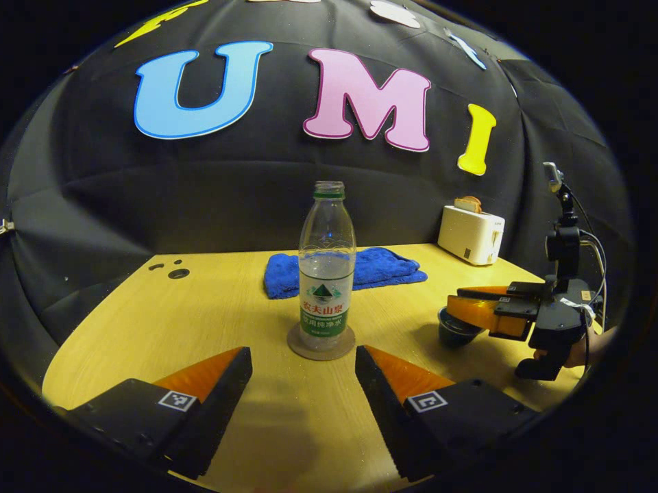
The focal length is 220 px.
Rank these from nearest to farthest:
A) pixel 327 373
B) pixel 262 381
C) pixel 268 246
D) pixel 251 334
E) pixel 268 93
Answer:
pixel 262 381 < pixel 327 373 < pixel 251 334 < pixel 268 93 < pixel 268 246

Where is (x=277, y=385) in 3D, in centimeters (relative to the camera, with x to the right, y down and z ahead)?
(-5.4, 18.4, 20.4)

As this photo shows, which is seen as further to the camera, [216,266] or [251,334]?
[216,266]

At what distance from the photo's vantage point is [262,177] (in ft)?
1.502

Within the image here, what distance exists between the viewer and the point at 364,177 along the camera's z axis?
536mm

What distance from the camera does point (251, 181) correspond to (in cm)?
45.6

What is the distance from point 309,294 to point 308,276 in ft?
0.082

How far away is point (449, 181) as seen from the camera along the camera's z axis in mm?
629

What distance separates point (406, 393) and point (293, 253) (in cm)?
52.1

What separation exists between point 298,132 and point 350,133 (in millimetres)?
121

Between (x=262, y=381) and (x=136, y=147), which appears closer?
(x=262, y=381)

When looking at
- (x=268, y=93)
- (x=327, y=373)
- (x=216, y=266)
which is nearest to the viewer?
(x=327, y=373)

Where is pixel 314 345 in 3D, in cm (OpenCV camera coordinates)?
(-1.6, 14.8, 26.6)

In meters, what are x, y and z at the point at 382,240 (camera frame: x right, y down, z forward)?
(0.164, -0.021, 0.672)

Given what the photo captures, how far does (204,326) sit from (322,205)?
0.891 ft

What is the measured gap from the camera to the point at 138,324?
9.41 inches

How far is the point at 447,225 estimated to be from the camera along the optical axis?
0.684 m

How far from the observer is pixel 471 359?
237 mm

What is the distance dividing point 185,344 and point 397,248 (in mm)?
630

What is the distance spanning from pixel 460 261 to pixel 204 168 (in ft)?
2.500

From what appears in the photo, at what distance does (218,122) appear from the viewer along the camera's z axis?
0.346m

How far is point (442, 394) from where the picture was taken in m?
0.067

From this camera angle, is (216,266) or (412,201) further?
(412,201)
